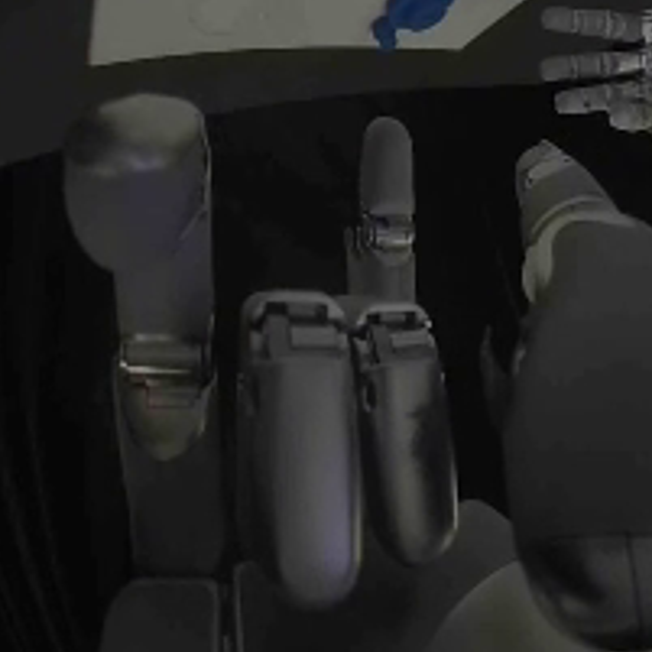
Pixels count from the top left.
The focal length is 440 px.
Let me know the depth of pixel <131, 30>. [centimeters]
24.0
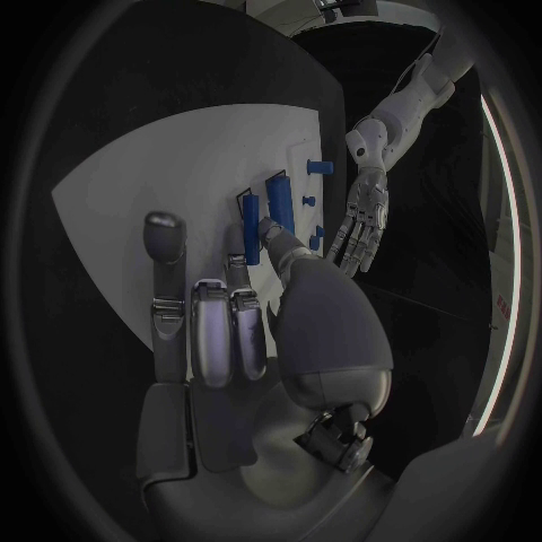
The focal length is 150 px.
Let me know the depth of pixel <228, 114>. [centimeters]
11.0
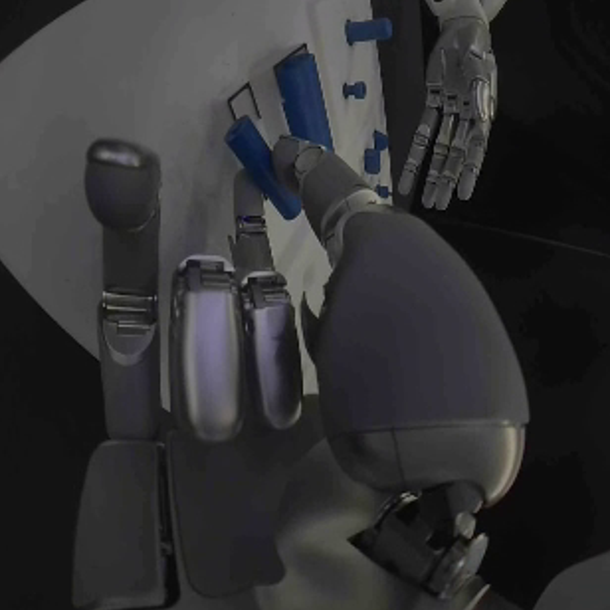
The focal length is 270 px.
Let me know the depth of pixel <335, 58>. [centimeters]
19.3
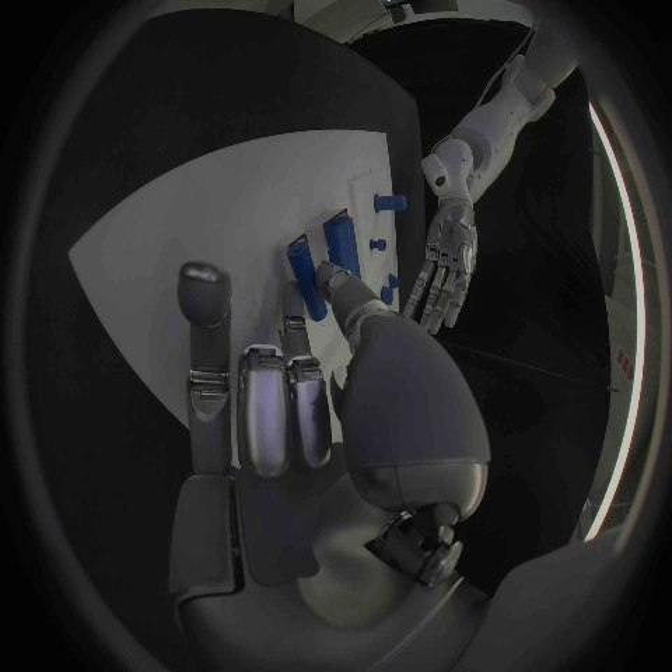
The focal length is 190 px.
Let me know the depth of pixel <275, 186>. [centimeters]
12.2
